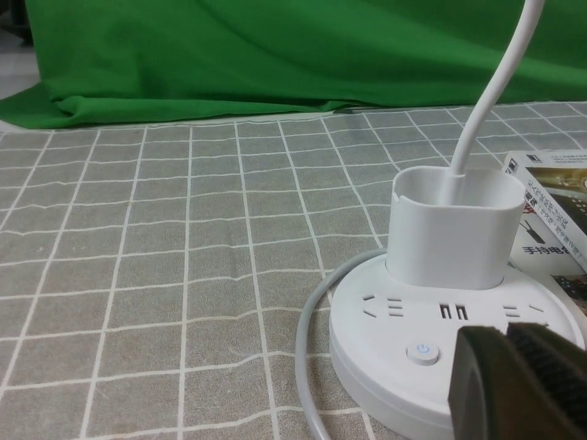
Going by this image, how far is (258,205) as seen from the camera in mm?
456

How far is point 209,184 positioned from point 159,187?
0.143ft

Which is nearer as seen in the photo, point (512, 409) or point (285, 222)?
point (512, 409)

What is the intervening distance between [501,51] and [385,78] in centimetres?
13.3

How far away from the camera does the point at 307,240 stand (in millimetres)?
412

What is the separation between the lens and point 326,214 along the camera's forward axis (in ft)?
1.45

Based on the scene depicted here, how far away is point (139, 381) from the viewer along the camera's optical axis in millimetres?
301

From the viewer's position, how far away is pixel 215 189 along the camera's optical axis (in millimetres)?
479

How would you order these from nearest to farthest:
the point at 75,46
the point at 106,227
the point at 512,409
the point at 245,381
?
the point at 512,409 → the point at 245,381 → the point at 106,227 → the point at 75,46

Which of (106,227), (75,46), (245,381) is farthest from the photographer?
(75,46)

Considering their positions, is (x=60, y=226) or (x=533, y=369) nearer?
(x=533, y=369)

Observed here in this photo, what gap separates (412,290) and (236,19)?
15.68 inches

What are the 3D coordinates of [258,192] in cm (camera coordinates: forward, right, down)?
(47.3, -3.0, -2.3)

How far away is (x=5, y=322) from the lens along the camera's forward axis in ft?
1.12

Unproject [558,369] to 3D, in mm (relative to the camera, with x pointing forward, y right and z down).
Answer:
(97, 46, 26)

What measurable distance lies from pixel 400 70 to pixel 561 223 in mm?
304

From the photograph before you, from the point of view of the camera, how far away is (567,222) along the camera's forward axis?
36.7cm

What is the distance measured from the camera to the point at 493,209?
0.956ft

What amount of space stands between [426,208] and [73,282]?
23.9 cm

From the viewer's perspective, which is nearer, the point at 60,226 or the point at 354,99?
the point at 60,226

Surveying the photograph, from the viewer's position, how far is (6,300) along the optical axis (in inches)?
14.15

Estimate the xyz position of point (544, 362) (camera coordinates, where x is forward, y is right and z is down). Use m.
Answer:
(0.099, 0.045, 0.026)

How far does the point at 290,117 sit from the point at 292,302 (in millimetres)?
309
